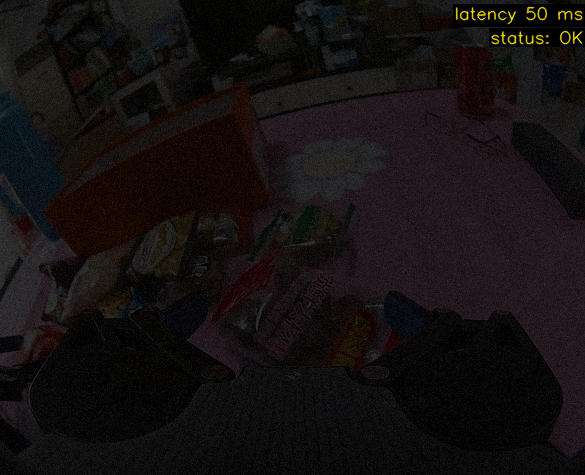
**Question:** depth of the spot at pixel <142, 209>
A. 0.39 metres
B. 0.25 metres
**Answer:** B. 0.25 metres

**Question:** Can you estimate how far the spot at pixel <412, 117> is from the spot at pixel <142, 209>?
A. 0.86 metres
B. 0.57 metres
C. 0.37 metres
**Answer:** C. 0.37 metres

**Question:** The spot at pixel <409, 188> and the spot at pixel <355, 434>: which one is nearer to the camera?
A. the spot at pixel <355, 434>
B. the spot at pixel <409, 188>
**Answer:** A. the spot at pixel <355, 434>

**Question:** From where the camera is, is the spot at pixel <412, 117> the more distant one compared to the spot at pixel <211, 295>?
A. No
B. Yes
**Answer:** B. Yes

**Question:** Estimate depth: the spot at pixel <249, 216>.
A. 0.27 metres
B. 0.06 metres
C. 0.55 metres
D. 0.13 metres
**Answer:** A. 0.27 metres

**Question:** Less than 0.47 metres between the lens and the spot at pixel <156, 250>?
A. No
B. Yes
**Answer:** B. Yes

